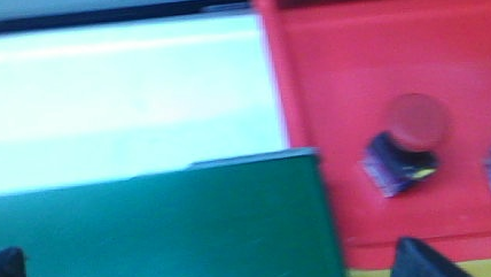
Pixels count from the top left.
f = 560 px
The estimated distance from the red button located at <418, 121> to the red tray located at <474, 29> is 16.9 centimetres.
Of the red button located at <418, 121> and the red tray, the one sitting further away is the red tray.
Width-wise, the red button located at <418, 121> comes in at 3.6 centimetres.
